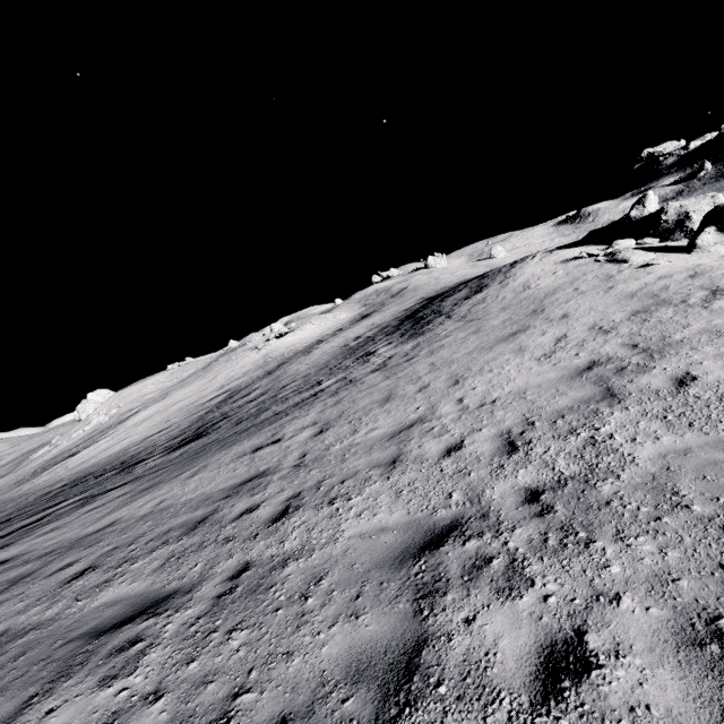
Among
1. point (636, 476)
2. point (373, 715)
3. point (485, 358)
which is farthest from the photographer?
point (485, 358)

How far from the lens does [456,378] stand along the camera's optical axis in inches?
408

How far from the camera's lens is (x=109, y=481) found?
16.3 m

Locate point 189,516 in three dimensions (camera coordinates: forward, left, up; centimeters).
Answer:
(783, 373, -334)

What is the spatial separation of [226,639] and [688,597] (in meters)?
4.22

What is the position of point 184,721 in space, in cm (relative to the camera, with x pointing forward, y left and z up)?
(301, 147, -298)

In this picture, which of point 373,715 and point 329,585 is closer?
point 373,715

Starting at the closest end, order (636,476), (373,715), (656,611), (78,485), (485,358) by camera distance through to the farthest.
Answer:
1. (373,715)
2. (656,611)
3. (636,476)
4. (485,358)
5. (78,485)

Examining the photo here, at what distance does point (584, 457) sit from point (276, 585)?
4505mm

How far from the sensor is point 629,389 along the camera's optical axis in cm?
652

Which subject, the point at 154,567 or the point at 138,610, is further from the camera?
the point at 154,567

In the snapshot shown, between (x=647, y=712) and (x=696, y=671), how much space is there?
45cm

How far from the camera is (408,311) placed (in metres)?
29.3

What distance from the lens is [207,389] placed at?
121ft

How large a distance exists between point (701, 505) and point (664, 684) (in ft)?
7.02

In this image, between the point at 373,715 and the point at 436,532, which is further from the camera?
the point at 436,532

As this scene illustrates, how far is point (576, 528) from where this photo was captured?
153 inches

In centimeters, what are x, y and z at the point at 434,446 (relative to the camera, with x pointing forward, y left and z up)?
(700, -141, -163)

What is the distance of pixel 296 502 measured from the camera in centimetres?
666

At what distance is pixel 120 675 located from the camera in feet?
12.3

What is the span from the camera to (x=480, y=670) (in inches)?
106

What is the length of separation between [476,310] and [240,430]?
12.4 meters

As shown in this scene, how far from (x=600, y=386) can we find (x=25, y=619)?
1079 cm
